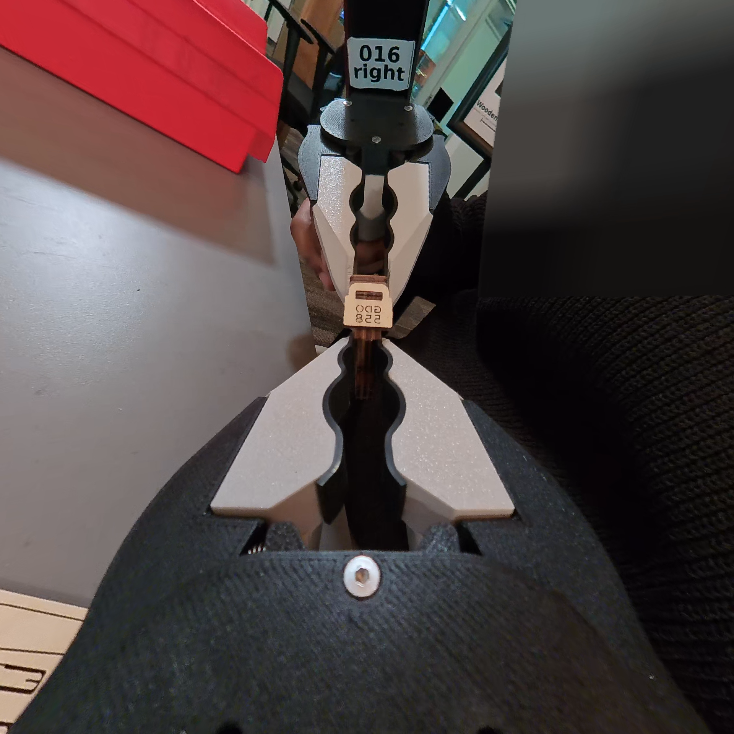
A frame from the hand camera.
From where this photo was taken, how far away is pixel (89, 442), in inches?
4.9 in
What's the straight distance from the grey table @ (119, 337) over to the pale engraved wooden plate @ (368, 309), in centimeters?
13.1 cm
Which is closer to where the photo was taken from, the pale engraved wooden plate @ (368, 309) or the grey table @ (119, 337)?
the pale engraved wooden plate
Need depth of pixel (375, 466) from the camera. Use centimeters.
20.7 cm
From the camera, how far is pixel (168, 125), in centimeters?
28.0 cm
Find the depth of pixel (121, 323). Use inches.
6.3 in
